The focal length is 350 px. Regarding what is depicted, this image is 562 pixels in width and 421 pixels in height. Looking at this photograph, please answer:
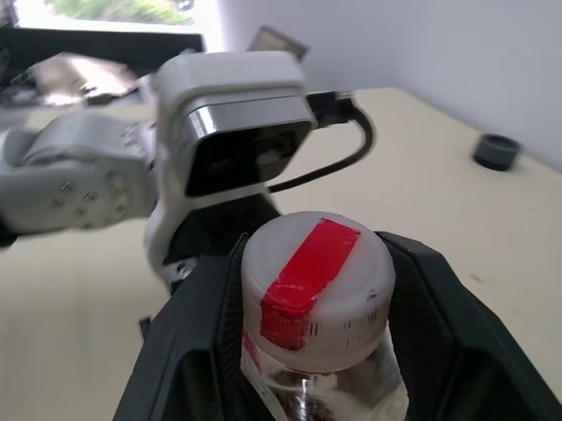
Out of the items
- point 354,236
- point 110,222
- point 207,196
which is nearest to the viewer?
point 354,236

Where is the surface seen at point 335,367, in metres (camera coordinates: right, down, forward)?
(0.015, 0.037, 0.079)

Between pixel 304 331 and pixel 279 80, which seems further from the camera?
pixel 279 80

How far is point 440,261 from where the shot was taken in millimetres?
77

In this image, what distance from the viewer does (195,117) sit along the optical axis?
105 millimetres

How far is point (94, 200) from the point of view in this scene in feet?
0.648

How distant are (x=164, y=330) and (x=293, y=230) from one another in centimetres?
3.9

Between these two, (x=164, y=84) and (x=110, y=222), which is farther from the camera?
(x=110, y=222)

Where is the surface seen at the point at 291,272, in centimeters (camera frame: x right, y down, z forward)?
(0.4, 1.4, 7.7)

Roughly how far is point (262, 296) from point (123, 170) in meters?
0.151

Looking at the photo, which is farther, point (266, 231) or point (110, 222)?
point (110, 222)

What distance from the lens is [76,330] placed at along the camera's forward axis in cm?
27.8

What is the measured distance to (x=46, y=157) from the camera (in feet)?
0.600

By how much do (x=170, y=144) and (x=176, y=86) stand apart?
2.1cm

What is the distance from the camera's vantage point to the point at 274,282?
7.5 centimetres

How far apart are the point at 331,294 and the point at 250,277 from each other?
0.059 ft

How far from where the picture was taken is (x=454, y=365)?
6.2 cm

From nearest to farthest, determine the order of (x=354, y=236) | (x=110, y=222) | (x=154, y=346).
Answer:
(x=154, y=346) < (x=354, y=236) < (x=110, y=222)

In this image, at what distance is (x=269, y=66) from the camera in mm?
116

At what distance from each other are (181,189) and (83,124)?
10.4cm

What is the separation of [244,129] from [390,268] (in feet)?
0.191

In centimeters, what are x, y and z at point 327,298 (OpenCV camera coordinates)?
(1.1, 1.9, 7.3)

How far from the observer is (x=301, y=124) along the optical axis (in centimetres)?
11.5
